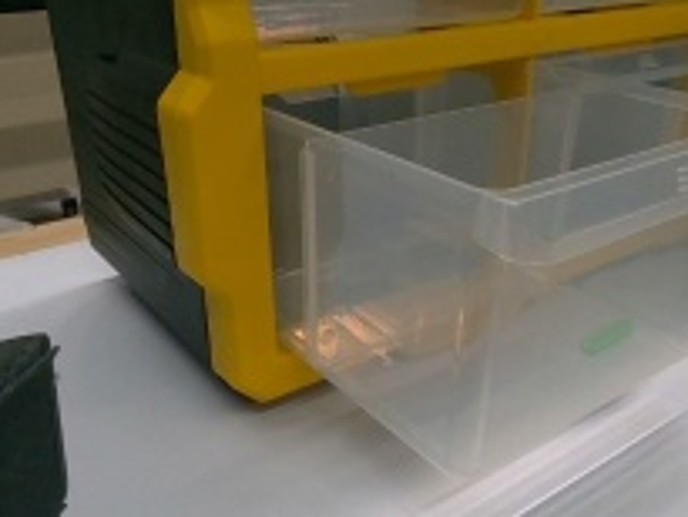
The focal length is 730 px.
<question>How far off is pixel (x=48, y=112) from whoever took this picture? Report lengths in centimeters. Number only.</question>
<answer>138.4</answer>
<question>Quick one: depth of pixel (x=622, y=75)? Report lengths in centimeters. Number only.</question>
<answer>30.5</answer>
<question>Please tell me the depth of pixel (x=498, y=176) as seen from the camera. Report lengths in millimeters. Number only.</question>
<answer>254</answer>
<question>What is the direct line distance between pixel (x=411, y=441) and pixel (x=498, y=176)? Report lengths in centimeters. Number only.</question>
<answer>10.1</answer>
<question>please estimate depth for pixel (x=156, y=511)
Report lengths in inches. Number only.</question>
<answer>8.2</answer>
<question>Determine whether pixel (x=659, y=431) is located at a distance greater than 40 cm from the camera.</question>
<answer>no</answer>
